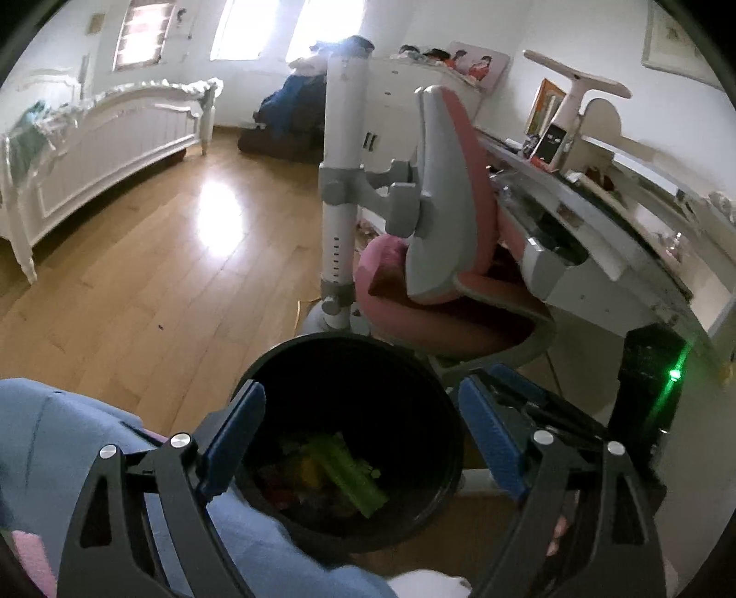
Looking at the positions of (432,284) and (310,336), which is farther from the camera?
(432,284)

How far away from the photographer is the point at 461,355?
20.51 inches

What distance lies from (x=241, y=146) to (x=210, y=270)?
68.98 inches

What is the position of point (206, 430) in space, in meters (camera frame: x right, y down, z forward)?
(-0.052, 0.041, 0.077)

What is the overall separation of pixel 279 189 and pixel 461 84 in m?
1.46

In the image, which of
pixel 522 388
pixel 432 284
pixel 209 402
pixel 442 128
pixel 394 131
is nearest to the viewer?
pixel 522 388

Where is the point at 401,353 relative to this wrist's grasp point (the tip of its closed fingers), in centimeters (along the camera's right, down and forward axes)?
(5.5, 2.8, 25.6)

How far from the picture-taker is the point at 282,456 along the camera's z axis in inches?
17.34

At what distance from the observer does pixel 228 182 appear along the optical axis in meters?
1.62

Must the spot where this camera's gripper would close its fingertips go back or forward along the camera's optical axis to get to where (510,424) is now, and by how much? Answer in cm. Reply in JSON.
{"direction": "back", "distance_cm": 5.1}

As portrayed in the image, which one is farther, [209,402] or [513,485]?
[209,402]

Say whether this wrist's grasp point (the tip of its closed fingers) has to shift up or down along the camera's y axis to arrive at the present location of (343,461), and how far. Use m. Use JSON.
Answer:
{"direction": "down", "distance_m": 0.234}

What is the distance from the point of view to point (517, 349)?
448mm

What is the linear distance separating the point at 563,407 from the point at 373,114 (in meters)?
2.25

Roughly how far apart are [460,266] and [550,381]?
19.91 inches

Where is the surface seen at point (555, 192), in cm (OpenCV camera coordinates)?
(20.3, -12.1, 22.9)

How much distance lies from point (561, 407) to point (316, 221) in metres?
1.53

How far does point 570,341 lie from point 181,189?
2.06 metres

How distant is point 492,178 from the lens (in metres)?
0.37

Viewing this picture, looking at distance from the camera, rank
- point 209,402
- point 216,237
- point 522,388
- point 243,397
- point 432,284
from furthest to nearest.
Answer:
point 216,237 > point 209,402 > point 432,284 > point 522,388 > point 243,397

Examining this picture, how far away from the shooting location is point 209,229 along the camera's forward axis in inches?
47.33

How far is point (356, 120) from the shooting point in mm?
449

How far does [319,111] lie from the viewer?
1939 millimetres

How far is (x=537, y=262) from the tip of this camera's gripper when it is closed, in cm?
23.9

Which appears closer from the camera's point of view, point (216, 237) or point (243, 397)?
point (243, 397)

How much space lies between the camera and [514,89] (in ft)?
4.18

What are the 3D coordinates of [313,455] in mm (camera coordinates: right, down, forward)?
(-86, 263, 449)
